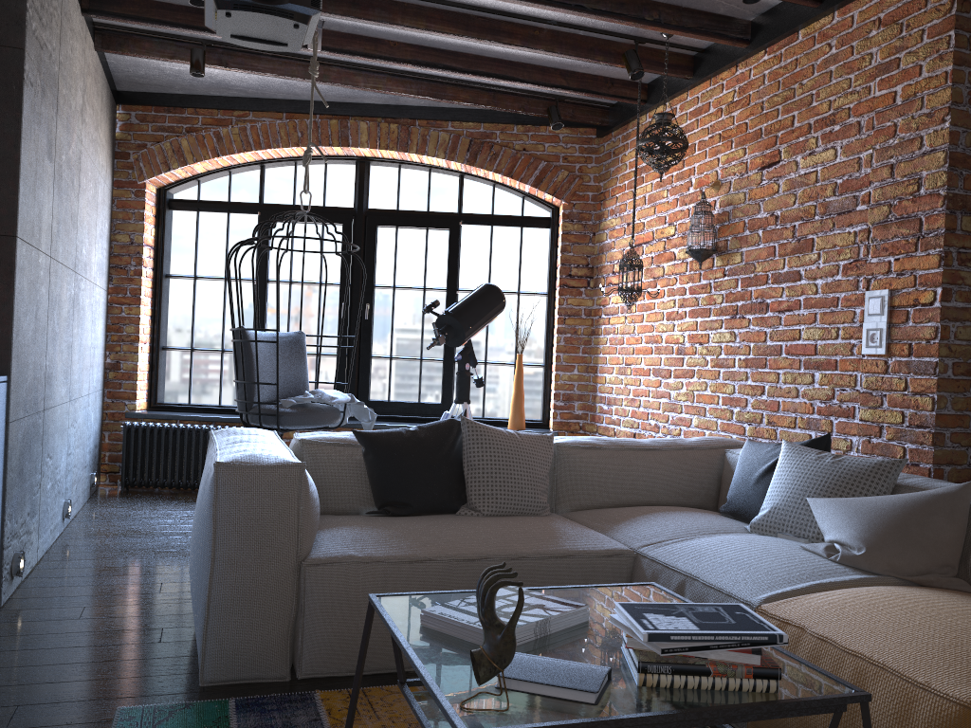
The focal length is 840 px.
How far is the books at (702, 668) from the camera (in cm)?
157.6
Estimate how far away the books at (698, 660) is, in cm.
157.6
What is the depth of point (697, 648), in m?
1.572
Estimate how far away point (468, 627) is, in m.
1.792
